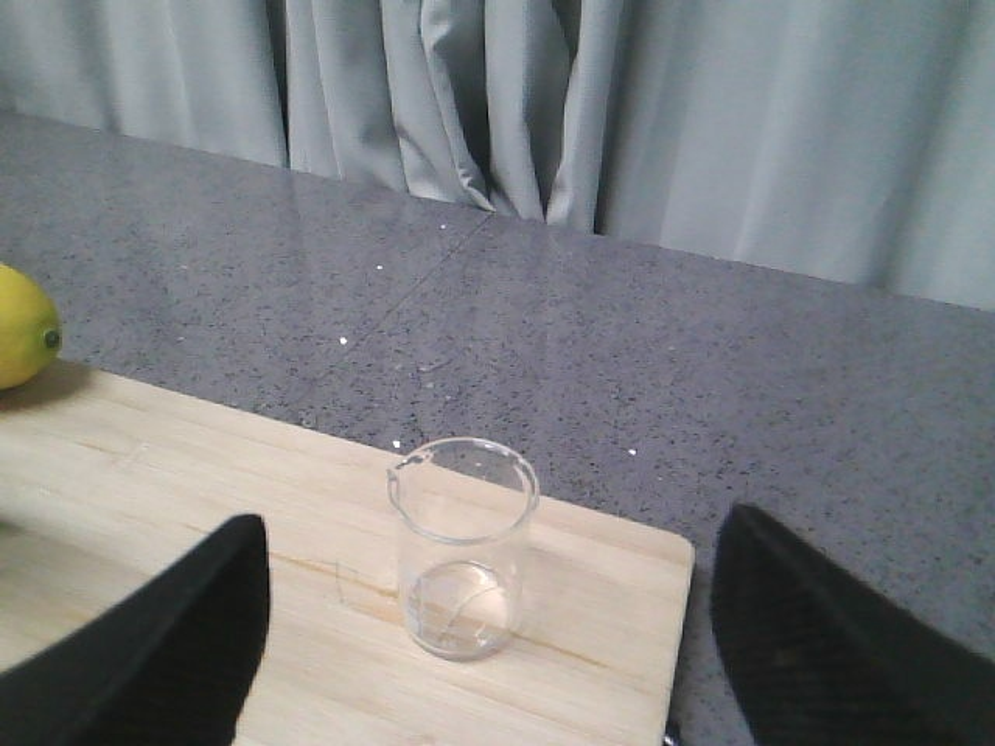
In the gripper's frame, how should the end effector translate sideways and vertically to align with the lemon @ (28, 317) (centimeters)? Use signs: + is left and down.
21.1, 3.4
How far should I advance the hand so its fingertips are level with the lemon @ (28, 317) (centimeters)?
23.4
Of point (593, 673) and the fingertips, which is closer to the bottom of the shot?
point (593, 673)
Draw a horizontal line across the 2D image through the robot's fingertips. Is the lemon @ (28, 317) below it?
no
